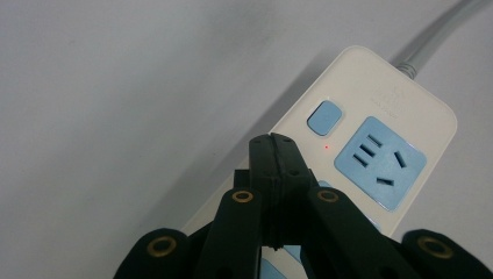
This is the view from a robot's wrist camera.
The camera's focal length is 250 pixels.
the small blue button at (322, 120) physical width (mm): 11
